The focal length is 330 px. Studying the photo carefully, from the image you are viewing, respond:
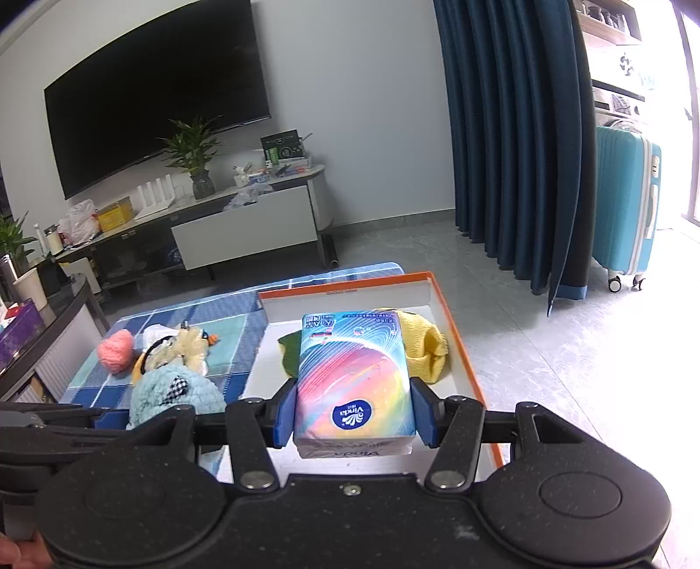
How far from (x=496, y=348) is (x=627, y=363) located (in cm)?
43.3

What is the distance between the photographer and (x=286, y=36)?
3.856 ft

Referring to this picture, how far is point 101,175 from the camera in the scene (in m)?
1.311

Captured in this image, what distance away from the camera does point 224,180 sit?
146.7cm

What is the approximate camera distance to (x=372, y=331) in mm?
146

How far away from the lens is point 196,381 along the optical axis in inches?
6.63

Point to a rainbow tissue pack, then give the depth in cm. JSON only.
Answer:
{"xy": [354, 376], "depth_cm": 12.9}

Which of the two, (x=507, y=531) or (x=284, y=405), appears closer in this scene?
(x=507, y=531)

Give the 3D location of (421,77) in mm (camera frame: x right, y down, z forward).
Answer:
(348, -1162, 1326)

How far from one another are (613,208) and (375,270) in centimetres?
98.9

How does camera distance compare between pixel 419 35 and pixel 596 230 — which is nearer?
pixel 596 230

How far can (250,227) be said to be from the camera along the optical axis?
123.8cm

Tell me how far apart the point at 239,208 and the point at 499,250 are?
1.049 m

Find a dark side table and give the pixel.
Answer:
[64,319]

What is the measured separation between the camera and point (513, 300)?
1.047m

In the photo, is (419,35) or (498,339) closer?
(498,339)

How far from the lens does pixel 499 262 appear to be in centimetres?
122.7

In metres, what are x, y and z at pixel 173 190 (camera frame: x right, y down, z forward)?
(-0.947, -0.618, 1.467)

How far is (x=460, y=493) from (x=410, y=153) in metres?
1.740
